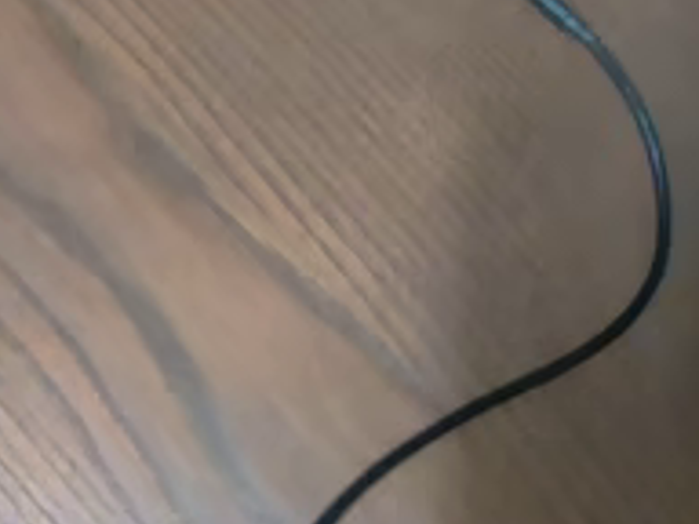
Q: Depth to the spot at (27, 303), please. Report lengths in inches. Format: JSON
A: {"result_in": 15.2}
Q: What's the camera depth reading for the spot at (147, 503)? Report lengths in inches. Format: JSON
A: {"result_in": 14.4}
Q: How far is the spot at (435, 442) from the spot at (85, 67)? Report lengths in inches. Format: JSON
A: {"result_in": 7.0}
